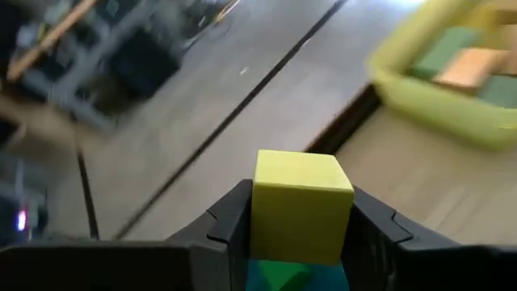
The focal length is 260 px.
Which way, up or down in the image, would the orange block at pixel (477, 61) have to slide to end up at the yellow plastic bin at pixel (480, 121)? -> down
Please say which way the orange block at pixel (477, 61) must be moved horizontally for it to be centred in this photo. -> left
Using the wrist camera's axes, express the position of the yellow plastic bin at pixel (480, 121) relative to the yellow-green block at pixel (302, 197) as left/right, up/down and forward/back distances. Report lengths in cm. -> right: 14.9, up: 3.4, forward: 11.3
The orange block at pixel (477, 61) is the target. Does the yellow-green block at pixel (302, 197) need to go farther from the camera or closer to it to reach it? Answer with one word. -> farther
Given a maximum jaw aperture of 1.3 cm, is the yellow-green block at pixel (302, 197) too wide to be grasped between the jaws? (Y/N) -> Y
